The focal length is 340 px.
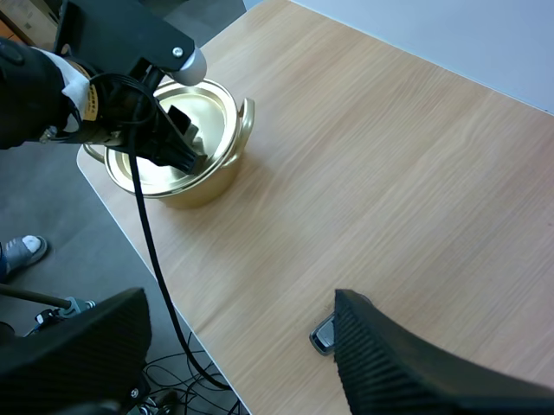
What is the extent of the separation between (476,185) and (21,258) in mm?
1665

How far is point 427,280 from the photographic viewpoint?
0.324 m

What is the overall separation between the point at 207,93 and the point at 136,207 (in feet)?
0.582

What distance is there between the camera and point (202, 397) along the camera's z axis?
1.034 metres

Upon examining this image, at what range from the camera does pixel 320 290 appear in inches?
13.50

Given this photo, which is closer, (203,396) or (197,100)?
(197,100)

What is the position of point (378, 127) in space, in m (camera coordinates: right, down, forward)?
(0.124, -0.104, 0.416)

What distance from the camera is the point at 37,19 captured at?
1767 mm

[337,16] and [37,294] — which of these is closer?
[337,16]

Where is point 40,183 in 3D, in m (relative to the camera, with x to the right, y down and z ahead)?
(-1.168, -0.133, 1.624)

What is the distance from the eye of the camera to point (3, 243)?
1510 mm

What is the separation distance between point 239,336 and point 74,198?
1.494 meters

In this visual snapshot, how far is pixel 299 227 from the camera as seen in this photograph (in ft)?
1.248

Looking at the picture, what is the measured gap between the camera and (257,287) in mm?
360

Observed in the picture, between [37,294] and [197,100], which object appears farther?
[37,294]

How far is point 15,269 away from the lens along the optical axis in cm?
140.5

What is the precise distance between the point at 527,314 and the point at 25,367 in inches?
14.02

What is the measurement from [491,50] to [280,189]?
282 millimetres

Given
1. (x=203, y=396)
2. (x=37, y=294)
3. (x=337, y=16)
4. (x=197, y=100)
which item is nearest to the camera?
(x=197, y=100)

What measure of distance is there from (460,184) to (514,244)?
0.257 feet

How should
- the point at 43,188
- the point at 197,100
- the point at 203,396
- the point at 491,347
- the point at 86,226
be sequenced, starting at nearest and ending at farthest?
the point at 491,347 → the point at 197,100 → the point at 203,396 → the point at 86,226 → the point at 43,188

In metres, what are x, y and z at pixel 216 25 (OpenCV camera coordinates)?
(-0.333, -0.994, 1.780)

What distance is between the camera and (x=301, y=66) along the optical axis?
49.7 cm
